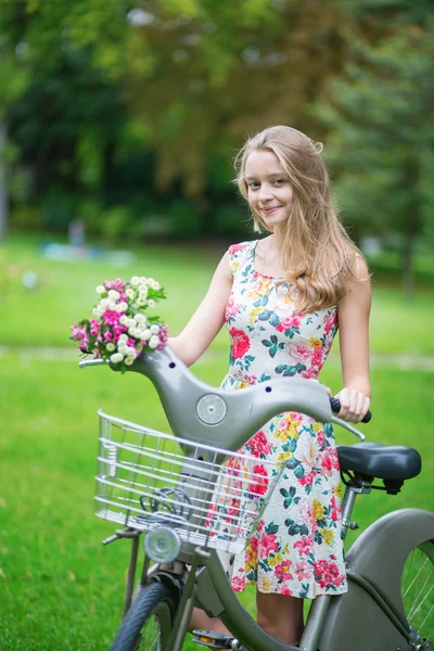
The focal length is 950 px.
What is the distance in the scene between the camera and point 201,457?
2.42 meters

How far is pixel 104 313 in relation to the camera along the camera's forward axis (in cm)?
230

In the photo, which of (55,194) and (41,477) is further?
(55,194)

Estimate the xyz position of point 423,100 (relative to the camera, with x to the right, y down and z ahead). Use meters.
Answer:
(4.43, -4.83, 20.39)

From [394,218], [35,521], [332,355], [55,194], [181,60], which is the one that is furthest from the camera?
[55,194]

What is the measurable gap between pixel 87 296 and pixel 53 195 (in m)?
24.1

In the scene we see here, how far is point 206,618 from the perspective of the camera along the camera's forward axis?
10.0 feet

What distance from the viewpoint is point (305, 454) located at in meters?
2.84

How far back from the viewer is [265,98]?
94.2ft

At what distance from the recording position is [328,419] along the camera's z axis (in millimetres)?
2404

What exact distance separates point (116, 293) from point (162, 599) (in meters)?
0.77

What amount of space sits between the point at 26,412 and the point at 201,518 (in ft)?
20.3

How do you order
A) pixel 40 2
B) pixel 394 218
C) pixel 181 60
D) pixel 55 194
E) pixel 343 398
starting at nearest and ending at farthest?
pixel 343 398 → pixel 40 2 → pixel 394 218 → pixel 181 60 → pixel 55 194

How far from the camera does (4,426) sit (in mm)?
7750

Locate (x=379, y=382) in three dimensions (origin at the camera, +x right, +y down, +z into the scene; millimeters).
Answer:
(1770, 622, 10375)

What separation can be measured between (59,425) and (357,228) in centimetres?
1931

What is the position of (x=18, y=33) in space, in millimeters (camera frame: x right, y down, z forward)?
(-4962, -7328, 23828)

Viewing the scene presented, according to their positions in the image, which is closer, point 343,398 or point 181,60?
point 343,398

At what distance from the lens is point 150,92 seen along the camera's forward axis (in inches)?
1233

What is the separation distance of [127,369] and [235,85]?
28.2m

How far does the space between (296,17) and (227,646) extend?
1089 inches

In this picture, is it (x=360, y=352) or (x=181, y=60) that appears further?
(x=181, y=60)

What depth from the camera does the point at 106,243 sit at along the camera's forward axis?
3603 centimetres
